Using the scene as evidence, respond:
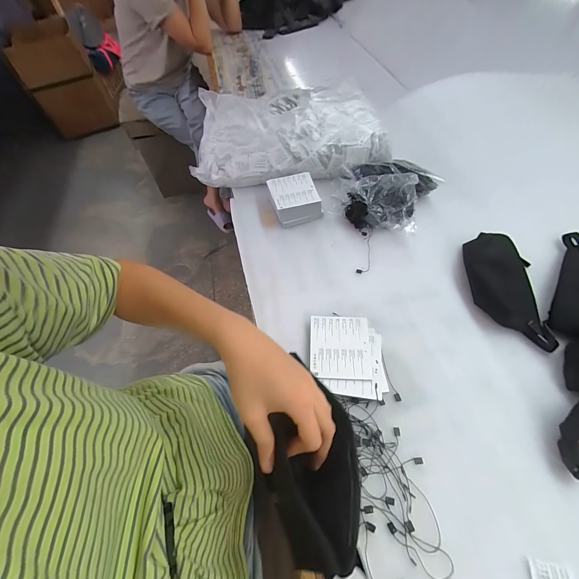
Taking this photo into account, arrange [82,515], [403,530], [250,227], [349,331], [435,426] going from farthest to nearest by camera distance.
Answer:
[250,227] → [349,331] → [435,426] → [403,530] → [82,515]

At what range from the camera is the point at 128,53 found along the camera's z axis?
1280 mm

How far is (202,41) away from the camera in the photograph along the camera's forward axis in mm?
1245

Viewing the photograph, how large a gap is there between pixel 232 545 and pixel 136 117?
1.744m

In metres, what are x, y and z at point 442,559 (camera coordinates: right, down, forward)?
(0.166, 0.293, 0.310)

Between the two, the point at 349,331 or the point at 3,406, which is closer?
the point at 3,406

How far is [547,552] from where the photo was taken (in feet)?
1.006

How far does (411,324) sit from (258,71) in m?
1.107

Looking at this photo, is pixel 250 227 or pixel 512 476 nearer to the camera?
pixel 512 476

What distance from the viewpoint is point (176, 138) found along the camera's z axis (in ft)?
4.870

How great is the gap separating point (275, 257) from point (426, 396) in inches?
13.54

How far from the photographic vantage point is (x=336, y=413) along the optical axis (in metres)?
0.296

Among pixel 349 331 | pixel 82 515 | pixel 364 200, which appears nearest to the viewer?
pixel 82 515

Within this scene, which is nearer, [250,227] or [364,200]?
[364,200]

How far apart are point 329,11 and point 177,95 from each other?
0.769 m

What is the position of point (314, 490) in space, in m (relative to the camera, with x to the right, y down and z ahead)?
(0.028, 0.223, 0.316)

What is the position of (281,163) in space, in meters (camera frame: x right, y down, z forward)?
(-0.016, -0.273, 0.616)

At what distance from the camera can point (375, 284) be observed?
1.690ft

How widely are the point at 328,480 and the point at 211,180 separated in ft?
2.000

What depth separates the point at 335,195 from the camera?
2.036 feet

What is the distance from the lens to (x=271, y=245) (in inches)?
22.72

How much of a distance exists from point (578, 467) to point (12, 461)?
54.6cm

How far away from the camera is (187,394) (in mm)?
417
